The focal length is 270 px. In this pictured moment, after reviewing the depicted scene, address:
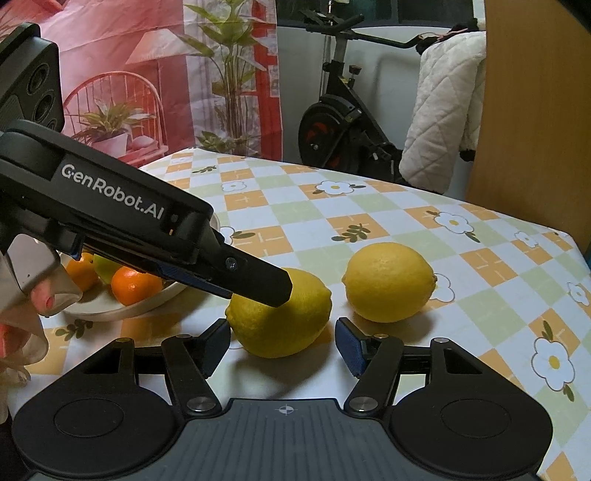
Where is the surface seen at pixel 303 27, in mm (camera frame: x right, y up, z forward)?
(106, 1281, 1119)

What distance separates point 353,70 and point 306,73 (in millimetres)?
507

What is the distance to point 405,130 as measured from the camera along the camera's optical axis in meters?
1.16

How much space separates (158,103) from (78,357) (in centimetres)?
96.6

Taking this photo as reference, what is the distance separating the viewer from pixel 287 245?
282 mm

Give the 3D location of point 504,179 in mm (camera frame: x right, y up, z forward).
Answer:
(438, 159, 402)

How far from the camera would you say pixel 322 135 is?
1249 millimetres

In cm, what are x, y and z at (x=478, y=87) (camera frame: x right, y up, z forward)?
(49.6, 43.8, 46.5)

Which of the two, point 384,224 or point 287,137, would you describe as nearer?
point 384,224

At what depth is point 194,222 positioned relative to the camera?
7.9cm

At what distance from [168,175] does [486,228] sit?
21.61 inches

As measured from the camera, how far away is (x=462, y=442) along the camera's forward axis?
0.04 meters

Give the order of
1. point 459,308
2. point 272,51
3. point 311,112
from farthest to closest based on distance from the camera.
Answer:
point 311,112 > point 272,51 > point 459,308

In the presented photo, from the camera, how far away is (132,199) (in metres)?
0.07

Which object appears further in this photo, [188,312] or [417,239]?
[417,239]

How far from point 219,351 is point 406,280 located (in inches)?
4.70

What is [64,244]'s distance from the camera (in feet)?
0.29

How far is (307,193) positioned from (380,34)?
4.097 feet

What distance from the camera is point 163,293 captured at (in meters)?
0.20

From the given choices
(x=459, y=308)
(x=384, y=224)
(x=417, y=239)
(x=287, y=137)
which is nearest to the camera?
(x=459, y=308)

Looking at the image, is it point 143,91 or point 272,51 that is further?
point 272,51

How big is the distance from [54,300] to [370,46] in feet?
5.21

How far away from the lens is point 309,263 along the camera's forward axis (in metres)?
0.26
